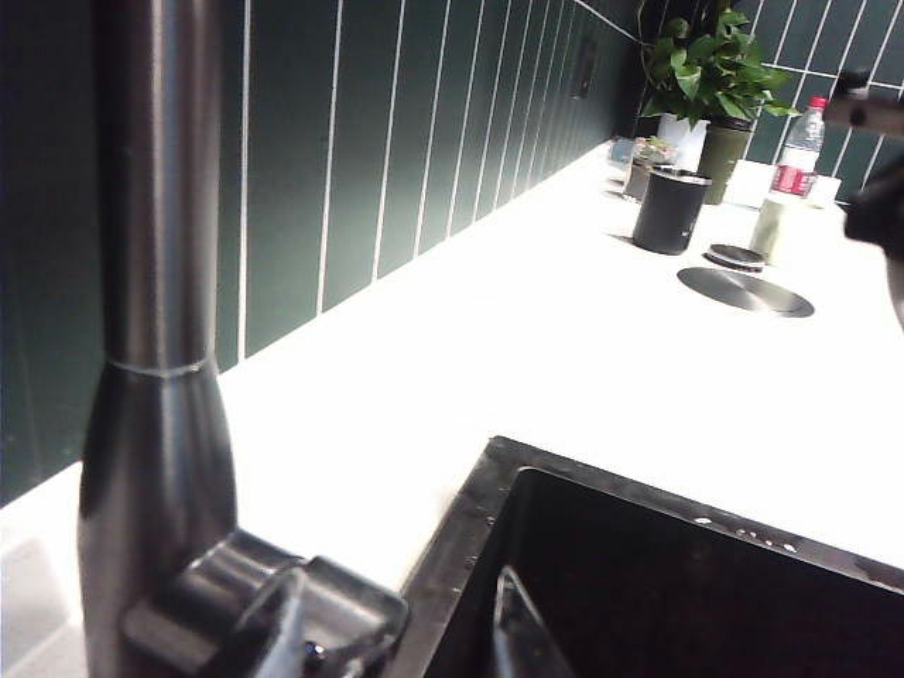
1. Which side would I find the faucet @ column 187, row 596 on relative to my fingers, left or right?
Left.
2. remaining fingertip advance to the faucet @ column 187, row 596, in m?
0.047 m.
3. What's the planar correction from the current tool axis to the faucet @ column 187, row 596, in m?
Left by 0.062 m; down by 0.058 m.
